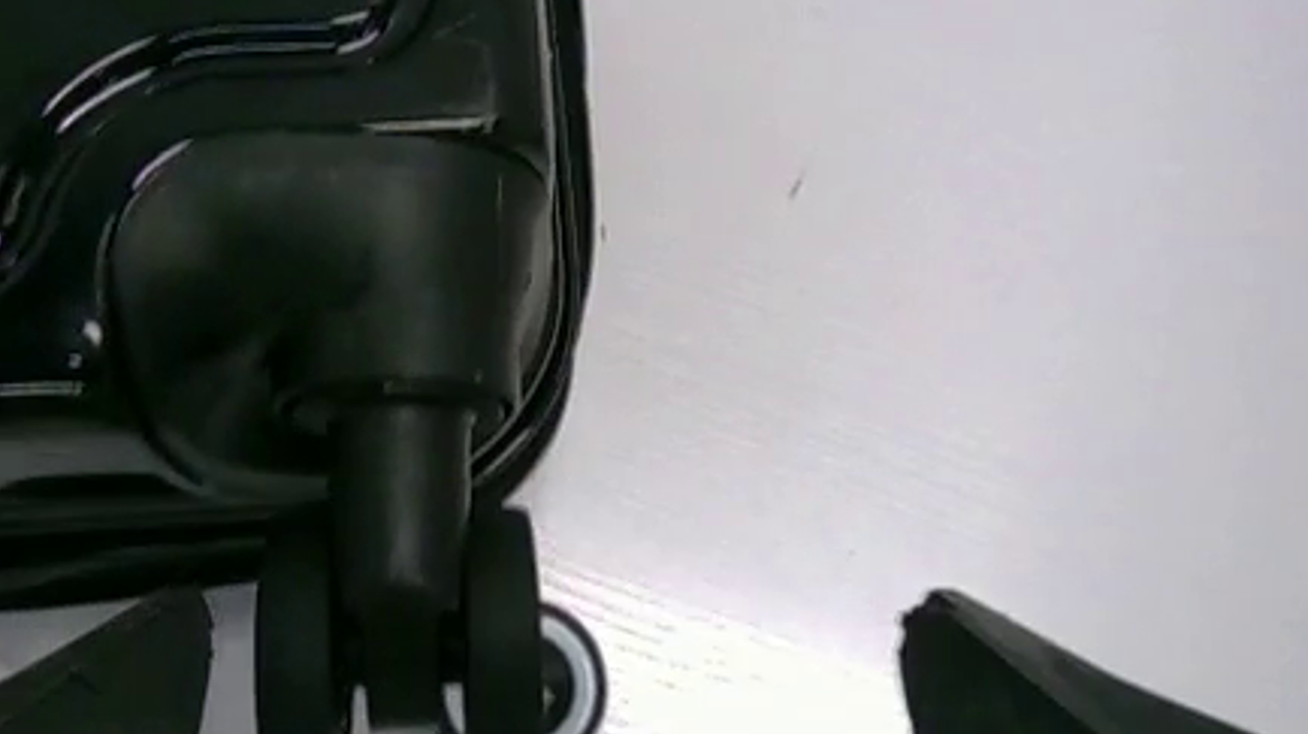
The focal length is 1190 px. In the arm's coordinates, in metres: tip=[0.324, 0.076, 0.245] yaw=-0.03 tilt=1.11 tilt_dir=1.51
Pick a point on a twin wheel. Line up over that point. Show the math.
Twin wheel: at (382, 647)
Where the gripper would land: (542, 649)
Error right in the picture ~ -0.026 m
Error up in the picture ~ 0.000 m
Picture right, in the arm's axes = (cos(yaw), sin(yaw)) = (cos(-0.03), sin(-0.03)) = (1.000, -0.030)
Picture up, in the arm's axes = (-sin(yaw), cos(yaw)) = (0.030, 1.000)
Move = error right * picture right + error up * picture up = -0.026 * (1.000, -0.030) + 0.000 * (0.030, 1.000) = (-0.026, 0.001) m
Target = tip + move = (0.324, 0.076) + (-0.026, 0.001) = (0.298, 0.077) m
Distance to move = sqrt((-0.026)**2 + 0.001**2) = 0.026 m
Lined up before moving (within 0.02 m)? 0.026 >= 0.02, so no
